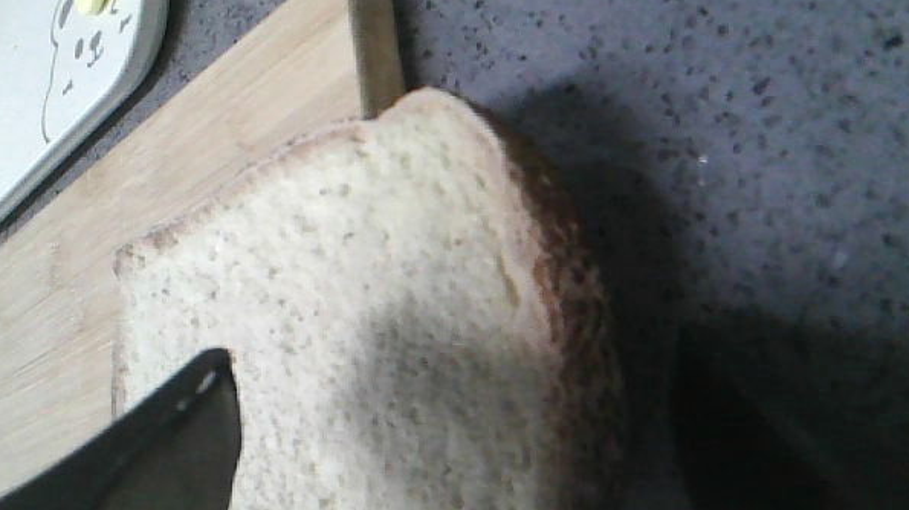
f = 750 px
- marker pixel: no marker in view
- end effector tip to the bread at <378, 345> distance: 24 mm
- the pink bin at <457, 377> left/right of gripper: can't see any pink bin
